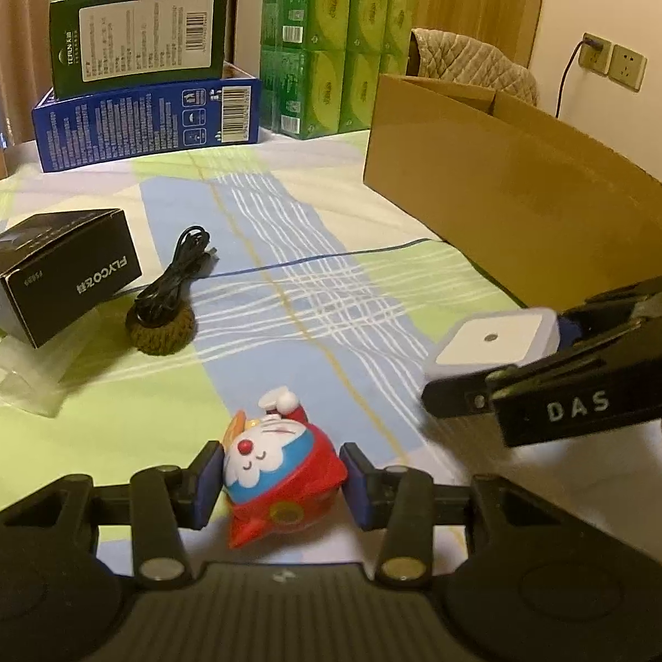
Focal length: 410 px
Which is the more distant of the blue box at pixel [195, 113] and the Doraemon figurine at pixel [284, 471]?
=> the blue box
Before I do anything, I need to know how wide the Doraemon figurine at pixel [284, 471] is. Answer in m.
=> 0.039m
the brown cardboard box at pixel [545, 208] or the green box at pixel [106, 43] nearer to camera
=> the brown cardboard box
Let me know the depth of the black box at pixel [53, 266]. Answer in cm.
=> 17.9cm
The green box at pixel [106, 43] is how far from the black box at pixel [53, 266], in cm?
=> 34.4cm
